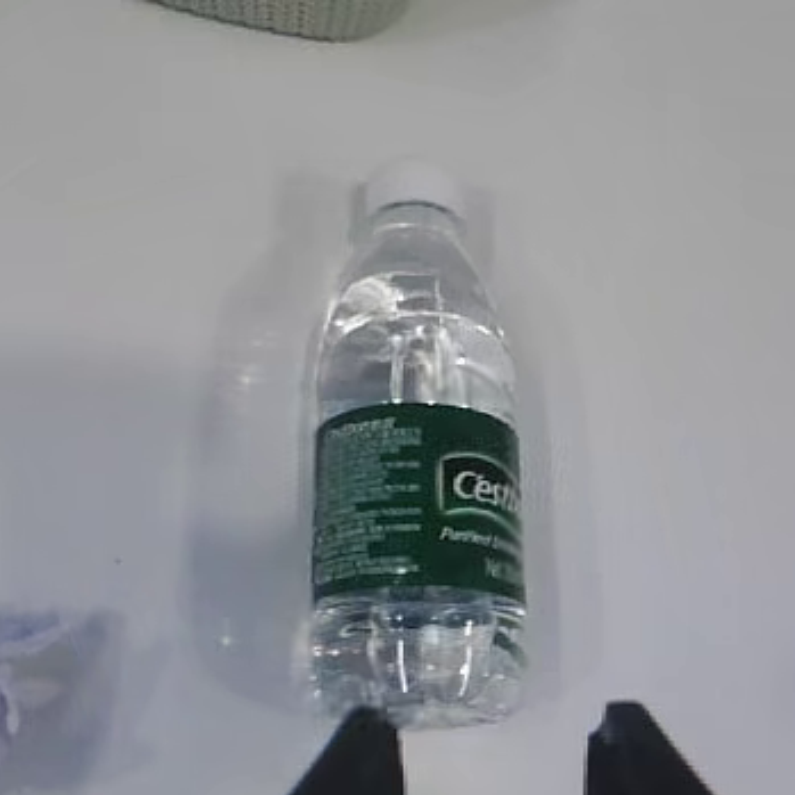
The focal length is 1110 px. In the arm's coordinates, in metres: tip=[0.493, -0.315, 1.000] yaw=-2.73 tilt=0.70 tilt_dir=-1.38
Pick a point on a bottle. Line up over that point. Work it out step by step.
Bottle: pixel (418, 477)
Going straight down, the gripper lands at: (342, 775)
Gap right in the image: about 0.015 m
Gap up in the image: about 0.076 m
Image right, in the arm's axes = (cos(yaw), sin(yaw)) = (cos(-2.73), sin(-2.73)) = (-0.916, -0.400)
Image up, in the arm's axes = (-sin(yaw), cos(yaw)) = (0.400, -0.916)
Move = gap right * image right + gap up * image up = 0.015 * (-0.916, -0.400) + 0.076 * (0.400, -0.916) = (0.017, -0.076) m
New position = tip + move = (0.493, -0.315) + (0.017, -0.076) = (0.510, -0.391) m
Length of the move = sqrt(0.017^2 + (-0.076)^2) = 0.078 m
Lined up already (within 0.02 m)? 0.078 >= 0.02, so no
